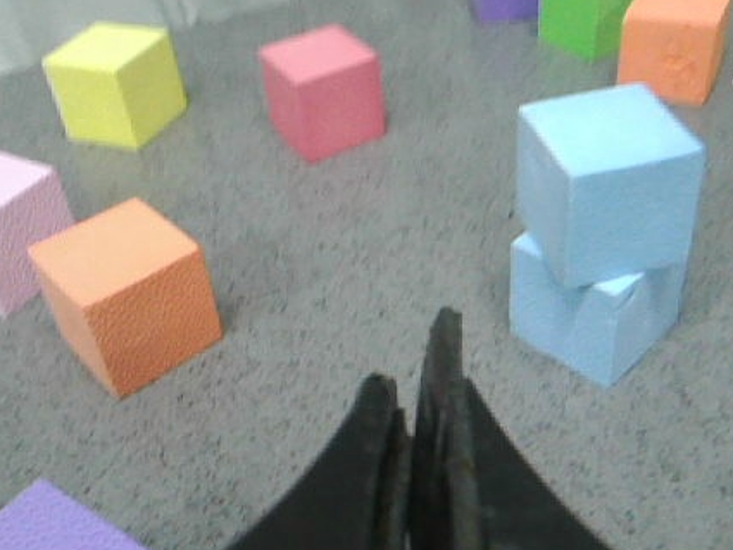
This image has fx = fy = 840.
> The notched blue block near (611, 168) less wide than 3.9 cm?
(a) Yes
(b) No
(b) No
